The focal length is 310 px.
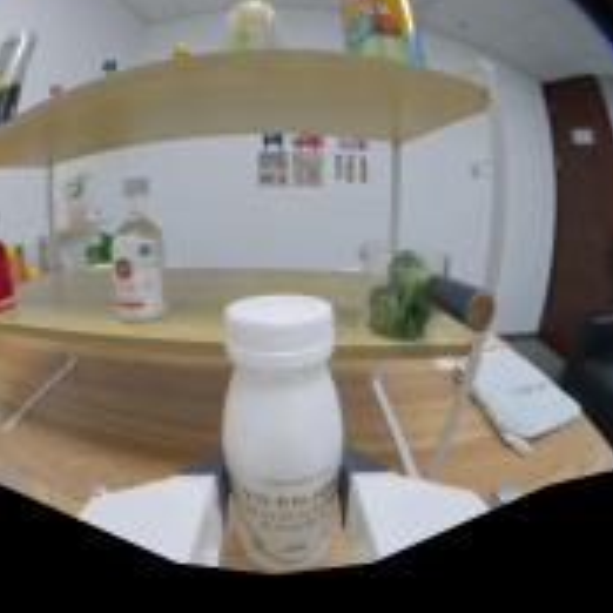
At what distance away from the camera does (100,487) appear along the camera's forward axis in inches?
6.29

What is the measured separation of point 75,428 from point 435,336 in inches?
15.03

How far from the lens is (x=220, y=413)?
1.116 feet

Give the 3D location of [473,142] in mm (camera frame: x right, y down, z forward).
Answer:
(1302, -1207, 1816)

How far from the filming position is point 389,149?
182.4 centimetres

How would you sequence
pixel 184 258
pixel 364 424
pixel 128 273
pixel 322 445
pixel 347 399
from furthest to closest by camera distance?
pixel 184 258, pixel 347 399, pixel 364 424, pixel 128 273, pixel 322 445

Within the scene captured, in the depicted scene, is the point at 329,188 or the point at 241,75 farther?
the point at 329,188

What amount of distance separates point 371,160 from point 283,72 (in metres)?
1.950

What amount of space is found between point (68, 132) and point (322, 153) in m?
1.863

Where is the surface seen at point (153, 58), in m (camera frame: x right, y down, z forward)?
(-1.062, -1.833, 1.462)

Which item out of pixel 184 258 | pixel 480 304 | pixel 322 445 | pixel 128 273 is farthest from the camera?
pixel 184 258

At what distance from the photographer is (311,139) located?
1.778 meters

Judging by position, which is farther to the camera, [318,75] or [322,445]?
[318,75]

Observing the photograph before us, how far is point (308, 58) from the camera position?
0.123 m

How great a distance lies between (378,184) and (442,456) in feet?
6.425

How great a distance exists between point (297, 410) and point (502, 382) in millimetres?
426

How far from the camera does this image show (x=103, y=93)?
0.124 meters

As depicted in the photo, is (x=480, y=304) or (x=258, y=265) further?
(x=258, y=265)

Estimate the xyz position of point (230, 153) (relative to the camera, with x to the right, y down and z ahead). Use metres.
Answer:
(-0.471, -0.993, 1.773)

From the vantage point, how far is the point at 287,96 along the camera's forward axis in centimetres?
18.4

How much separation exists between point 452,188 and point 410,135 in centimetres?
202.8

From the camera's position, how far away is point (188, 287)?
278mm

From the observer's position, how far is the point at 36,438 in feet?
0.737
